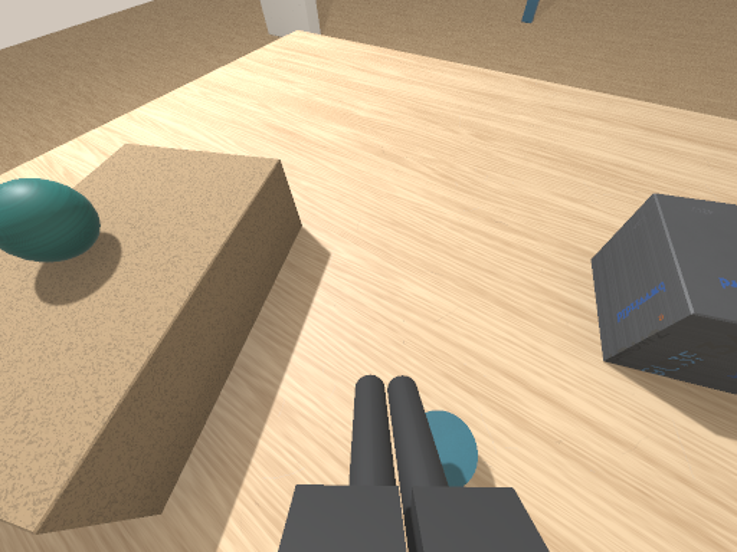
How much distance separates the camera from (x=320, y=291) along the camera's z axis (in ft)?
0.748

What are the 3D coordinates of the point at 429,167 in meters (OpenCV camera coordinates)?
(0.063, -0.113, 0.306)

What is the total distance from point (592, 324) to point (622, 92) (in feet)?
7.248

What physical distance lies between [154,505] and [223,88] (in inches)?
19.53

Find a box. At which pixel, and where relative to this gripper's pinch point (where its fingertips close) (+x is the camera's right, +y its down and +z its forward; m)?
[133,332], offset (-0.118, -0.020, 0.015)

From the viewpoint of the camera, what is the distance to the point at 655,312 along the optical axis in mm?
153

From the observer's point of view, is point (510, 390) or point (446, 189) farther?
point (446, 189)

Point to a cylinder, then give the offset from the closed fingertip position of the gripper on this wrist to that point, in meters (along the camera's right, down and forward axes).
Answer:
[454,446], offset (0.035, 0.038, 0.022)

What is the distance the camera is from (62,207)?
0.475ft

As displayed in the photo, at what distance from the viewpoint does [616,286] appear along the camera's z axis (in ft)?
0.625

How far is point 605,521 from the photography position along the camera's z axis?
0.145 meters

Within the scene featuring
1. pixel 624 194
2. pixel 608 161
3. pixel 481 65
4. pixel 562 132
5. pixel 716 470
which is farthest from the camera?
pixel 481 65

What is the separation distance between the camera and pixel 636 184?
0.276 metres

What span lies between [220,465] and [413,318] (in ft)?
0.476

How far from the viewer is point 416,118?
361 mm

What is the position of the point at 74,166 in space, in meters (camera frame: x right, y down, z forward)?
(-0.339, -0.127, 0.341)

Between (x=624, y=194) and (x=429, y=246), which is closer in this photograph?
(x=429, y=246)

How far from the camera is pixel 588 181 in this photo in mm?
282

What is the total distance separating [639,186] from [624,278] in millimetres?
154

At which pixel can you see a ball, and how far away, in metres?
[45,220], 0.140 metres
